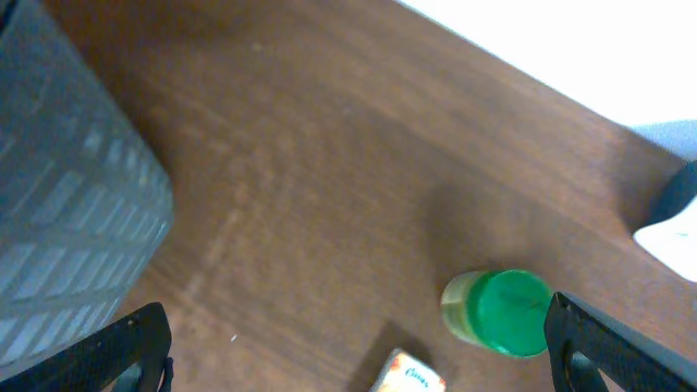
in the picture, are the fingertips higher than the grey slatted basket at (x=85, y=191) No
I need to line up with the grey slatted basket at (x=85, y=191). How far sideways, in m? 0.133 m left
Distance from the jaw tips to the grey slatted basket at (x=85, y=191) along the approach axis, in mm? Approx. 90 mm
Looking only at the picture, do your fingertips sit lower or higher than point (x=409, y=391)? Higher
